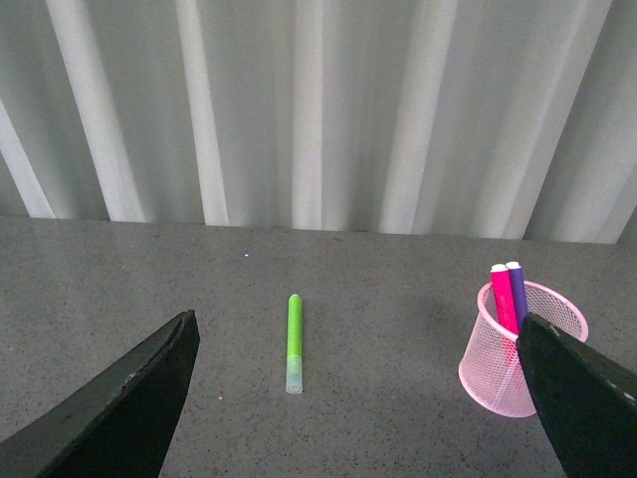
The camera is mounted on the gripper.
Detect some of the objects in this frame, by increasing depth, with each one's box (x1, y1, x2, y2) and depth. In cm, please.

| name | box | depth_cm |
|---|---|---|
| purple marker | [506, 262, 529, 331] | 34.5 |
| pink marker | [491, 264, 519, 335] | 34.9 |
| pink mesh pen holder | [459, 281, 588, 417] | 36.0 |
| green marker | [286, 294, 303, 393] | 38.7 |

